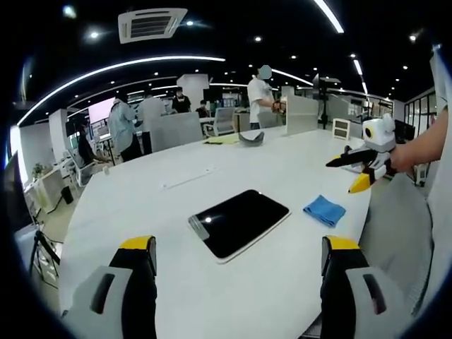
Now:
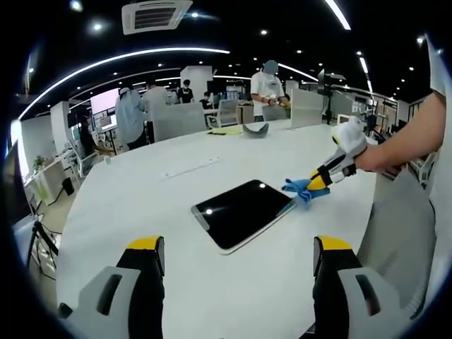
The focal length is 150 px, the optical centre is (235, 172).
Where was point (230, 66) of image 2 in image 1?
[226, 73]
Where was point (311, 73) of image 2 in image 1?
[306, 78]
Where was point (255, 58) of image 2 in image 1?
[250, 65]
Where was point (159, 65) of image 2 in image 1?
[156, 74]
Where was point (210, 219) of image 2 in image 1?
[210, 228]
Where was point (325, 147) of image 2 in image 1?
[321, 153]
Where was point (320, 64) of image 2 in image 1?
[315, 69]
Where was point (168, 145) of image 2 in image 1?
[165, 156]
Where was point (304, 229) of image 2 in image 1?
[301, 235]
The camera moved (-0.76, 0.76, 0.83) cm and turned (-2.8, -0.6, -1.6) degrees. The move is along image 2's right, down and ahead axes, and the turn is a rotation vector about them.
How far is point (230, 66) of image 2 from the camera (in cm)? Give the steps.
In image 1: (226, 73)
Lens distortion: too large to triangulate
Depth by eye ≈ 504.2 cm
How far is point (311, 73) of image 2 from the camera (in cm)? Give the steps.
In image 1: (306, 78)
Lens distortion: too large to triangulate
Depth by eye ≈ 452.6 cm
